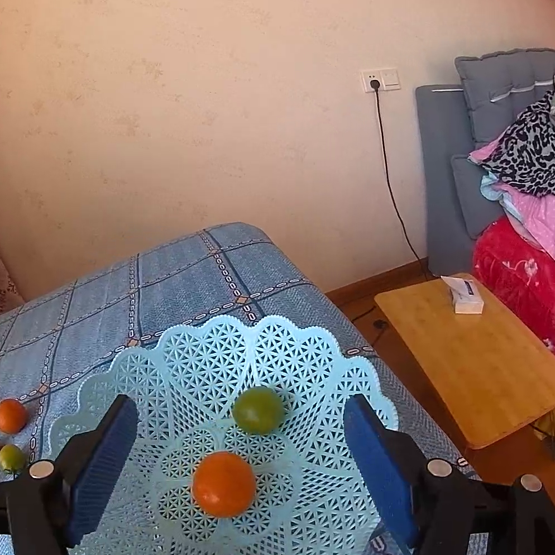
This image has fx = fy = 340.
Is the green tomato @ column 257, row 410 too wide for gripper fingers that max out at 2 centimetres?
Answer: Yep
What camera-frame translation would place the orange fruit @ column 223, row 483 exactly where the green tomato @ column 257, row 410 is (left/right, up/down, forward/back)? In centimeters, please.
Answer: right by 2.1 / up by 3.2 / forward by 4.1
